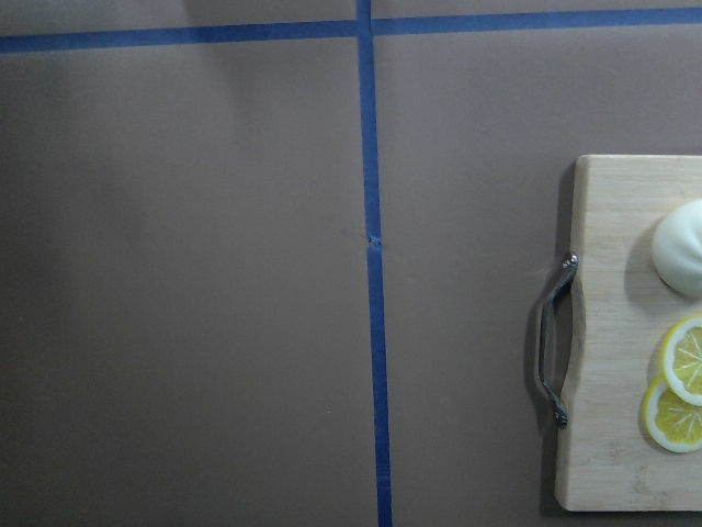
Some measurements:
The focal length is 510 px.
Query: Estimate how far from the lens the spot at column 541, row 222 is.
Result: 339 millimetres.
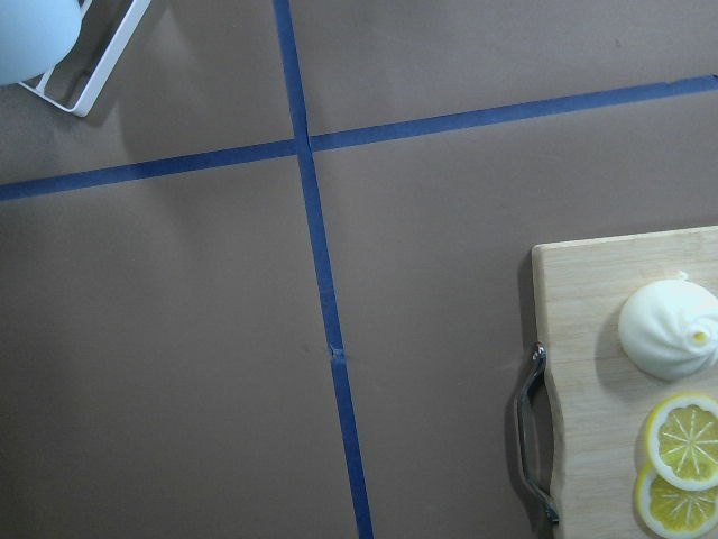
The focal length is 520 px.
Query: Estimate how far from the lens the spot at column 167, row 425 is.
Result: 342 millimetres.
